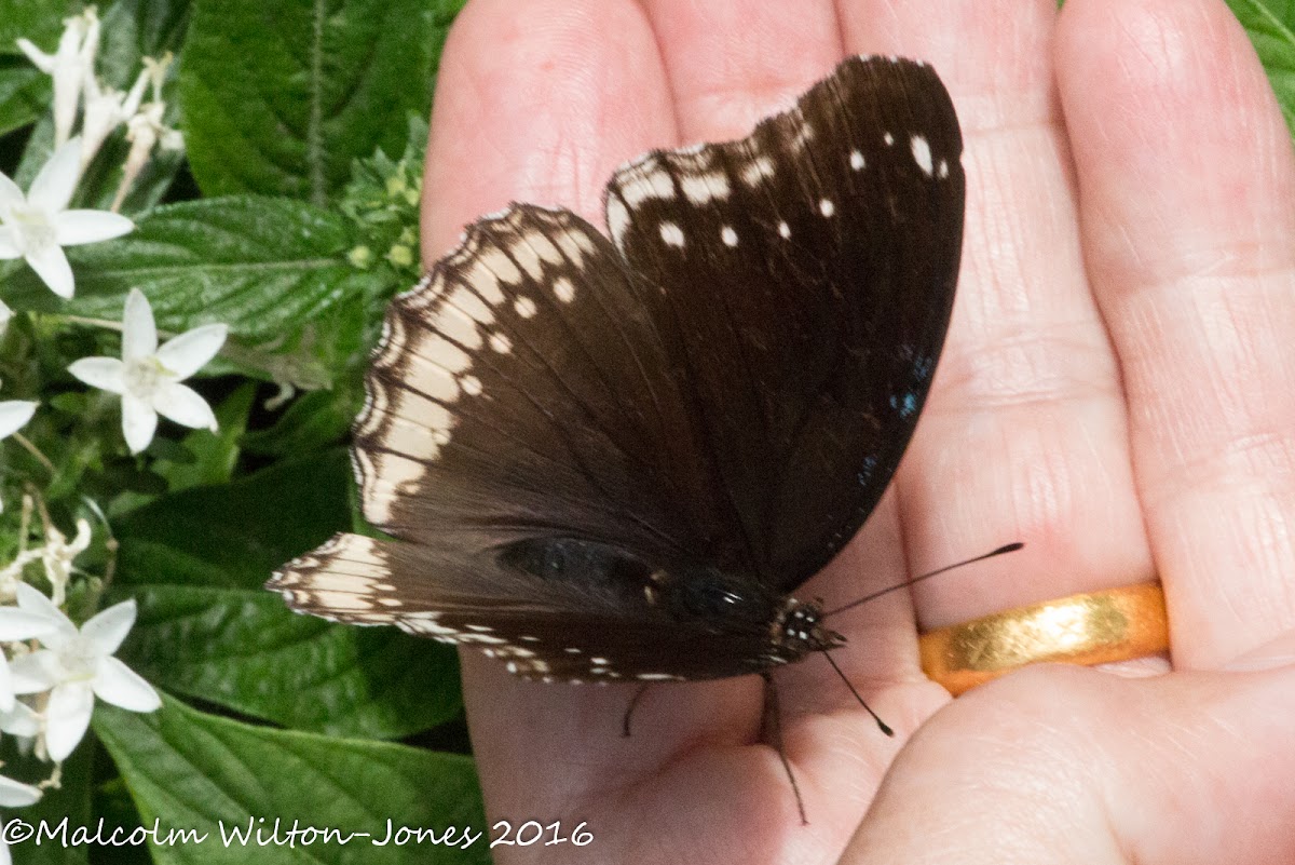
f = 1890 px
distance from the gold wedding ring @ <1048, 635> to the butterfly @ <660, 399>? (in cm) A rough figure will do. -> 4
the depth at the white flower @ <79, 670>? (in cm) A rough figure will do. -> 16
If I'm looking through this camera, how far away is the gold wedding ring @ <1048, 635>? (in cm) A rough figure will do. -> 17
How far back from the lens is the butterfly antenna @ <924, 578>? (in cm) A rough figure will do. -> 16
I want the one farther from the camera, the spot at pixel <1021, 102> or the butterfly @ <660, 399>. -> spot at pixel <1021, 102>
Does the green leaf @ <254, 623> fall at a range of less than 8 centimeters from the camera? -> No
